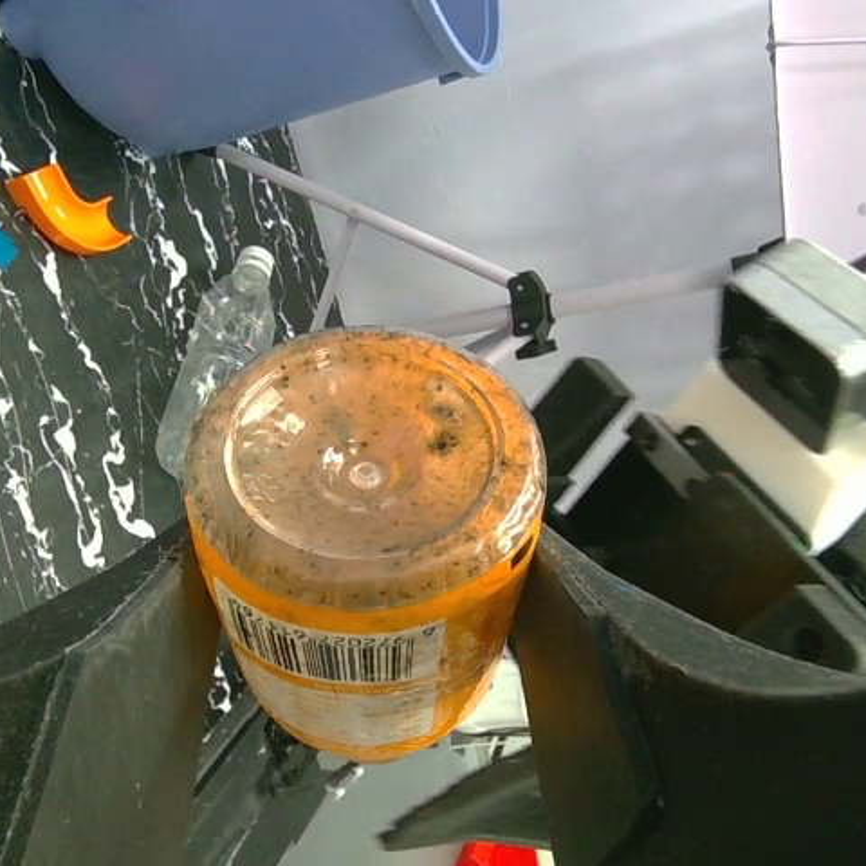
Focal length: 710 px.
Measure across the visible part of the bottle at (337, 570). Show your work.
Physical span ≈ 8.1 cm
Edge pixels: (288, 729), (412, 335)
Apparent span = √((412 - 288)² + (729 - 335)²) = 413 px
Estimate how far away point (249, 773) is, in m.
0.585
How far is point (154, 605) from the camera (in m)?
0.093
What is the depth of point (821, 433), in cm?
17.9
